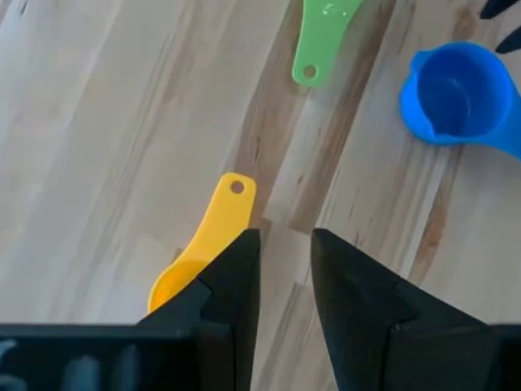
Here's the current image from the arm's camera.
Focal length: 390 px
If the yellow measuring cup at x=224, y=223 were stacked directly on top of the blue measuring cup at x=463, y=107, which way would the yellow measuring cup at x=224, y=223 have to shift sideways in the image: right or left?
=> Right.
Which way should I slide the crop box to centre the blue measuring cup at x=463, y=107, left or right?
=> Right.
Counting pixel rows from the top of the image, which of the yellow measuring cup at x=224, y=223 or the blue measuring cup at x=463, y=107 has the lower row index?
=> The blue measuring cup.
